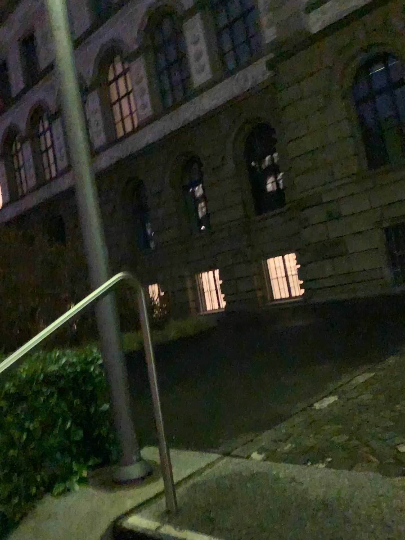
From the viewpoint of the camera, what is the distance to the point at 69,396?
251 centimetres

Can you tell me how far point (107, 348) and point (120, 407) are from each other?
320 millimetres

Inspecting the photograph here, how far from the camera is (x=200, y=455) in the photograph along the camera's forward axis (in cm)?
241

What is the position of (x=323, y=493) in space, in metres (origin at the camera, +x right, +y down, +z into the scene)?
(0.47, 0.89, 1.75)

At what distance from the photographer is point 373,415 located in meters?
2.49

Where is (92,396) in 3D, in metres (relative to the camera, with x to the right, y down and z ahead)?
(-0.62, 0.76, 2.58)

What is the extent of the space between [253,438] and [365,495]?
93 cm

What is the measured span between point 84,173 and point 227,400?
217cm

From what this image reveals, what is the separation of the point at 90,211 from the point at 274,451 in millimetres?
1548

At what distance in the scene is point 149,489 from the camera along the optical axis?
209 centimetres

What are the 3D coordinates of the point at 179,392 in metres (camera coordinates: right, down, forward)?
(-0.21, 1.23, 4.32)

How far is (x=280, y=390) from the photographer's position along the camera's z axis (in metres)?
3.56

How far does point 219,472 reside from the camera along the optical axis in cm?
214

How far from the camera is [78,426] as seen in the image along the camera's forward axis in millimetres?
2482

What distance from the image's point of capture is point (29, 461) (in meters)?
2.25

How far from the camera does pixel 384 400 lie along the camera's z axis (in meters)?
2.71
